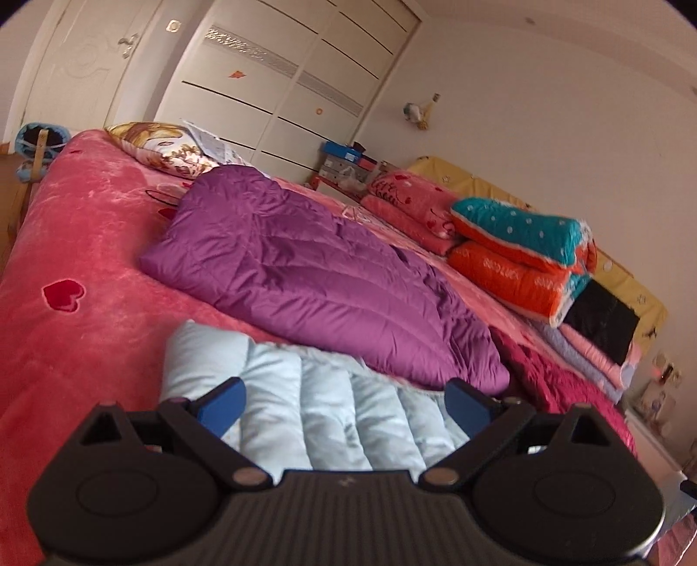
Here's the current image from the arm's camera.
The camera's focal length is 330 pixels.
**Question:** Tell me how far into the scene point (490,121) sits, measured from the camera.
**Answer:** 67.1 inches.

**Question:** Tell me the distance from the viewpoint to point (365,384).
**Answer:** 10.9 inches.

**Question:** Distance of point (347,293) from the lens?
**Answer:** 14.0 inches.

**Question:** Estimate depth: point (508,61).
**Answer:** 60.5 inches.

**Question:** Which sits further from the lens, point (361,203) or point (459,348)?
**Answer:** Point (361,203).

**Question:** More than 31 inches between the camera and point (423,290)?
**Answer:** No.

